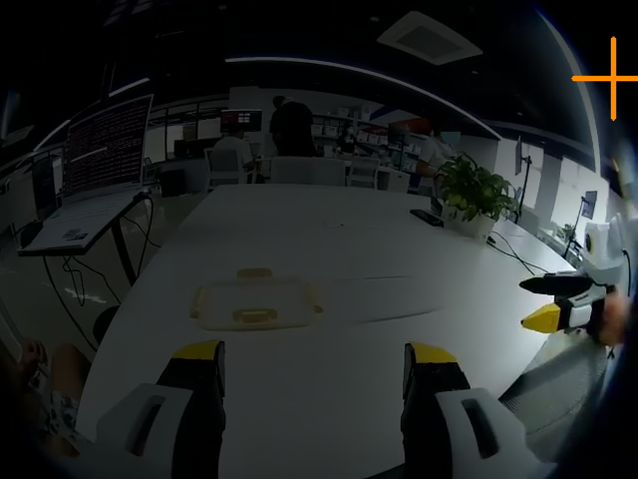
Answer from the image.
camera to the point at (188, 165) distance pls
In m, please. 3.51 m
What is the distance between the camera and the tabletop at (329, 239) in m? 0.54 m
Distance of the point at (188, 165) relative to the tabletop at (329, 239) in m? 4.31 m
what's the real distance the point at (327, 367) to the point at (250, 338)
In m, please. 0.11 m
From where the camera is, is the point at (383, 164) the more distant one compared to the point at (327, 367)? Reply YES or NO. YES
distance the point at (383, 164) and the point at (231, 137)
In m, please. 3.39 m
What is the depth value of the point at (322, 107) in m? 4.74 m
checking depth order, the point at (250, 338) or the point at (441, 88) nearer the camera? The point at (250, 338)
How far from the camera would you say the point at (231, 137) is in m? 2.06 m
